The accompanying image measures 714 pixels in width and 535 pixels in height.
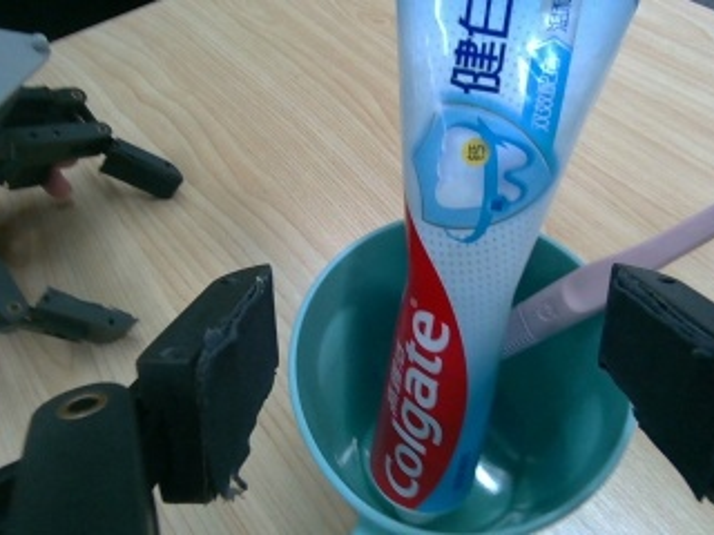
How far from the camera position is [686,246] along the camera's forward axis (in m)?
0.094

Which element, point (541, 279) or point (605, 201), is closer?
point (541, 279)

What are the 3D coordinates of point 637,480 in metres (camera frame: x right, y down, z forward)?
(0.113, 0.086, 0.185)

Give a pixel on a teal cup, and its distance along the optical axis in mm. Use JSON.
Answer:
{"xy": [317, 335], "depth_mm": 142}

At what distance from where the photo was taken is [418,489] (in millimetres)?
136

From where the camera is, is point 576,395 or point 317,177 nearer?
point 576,395

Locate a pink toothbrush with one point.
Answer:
[710,217]

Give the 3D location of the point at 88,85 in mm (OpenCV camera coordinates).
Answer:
(-200, -136, 379)

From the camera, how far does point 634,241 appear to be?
246 mm

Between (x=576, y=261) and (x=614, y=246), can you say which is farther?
(x=614, y=246)

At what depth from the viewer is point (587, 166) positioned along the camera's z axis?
0.279m

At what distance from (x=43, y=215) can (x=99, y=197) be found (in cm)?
3.3

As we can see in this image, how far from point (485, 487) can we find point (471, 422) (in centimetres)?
7.4

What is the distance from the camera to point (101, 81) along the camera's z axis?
38.1 centimetres

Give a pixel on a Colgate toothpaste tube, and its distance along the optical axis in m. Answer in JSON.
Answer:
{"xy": [451, 277], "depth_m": 0.108}

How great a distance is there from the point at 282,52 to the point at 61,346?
10.04 inches

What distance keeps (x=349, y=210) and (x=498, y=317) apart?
17.7cm

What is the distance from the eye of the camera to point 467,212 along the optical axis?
10.1 cm

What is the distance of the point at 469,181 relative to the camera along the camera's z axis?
0.099 metres

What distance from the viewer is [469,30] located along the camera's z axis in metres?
0.089
